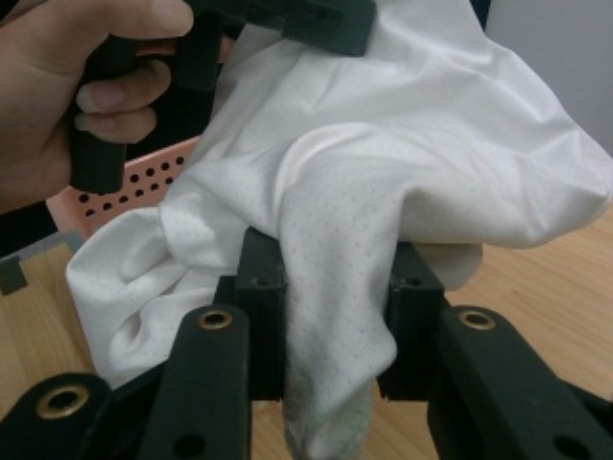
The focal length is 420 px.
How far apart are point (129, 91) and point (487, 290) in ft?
0.979

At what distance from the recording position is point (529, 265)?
366 millimetres

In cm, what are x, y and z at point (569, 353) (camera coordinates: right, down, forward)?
(18.2, 8.6, 29.7)

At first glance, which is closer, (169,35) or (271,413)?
(169,35)

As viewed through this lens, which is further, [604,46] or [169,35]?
[604,46]

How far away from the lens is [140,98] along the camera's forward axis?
18.8cm

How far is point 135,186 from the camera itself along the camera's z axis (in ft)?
1.180

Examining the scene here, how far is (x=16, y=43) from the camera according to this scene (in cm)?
15.0

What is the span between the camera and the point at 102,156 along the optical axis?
197mm

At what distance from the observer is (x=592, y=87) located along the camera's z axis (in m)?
1.521

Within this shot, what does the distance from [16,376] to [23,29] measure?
0.247 m

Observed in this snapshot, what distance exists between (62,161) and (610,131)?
183.8 centimetres

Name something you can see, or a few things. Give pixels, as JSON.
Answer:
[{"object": "garment", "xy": [397, 161]}]

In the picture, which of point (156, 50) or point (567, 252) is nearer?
point (156, 50)

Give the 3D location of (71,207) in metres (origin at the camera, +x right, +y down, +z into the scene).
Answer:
(-0.189, -0.018, 0.323)

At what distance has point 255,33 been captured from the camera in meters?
0.177

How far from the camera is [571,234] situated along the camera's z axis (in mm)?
397

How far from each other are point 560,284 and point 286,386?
339 millimetres
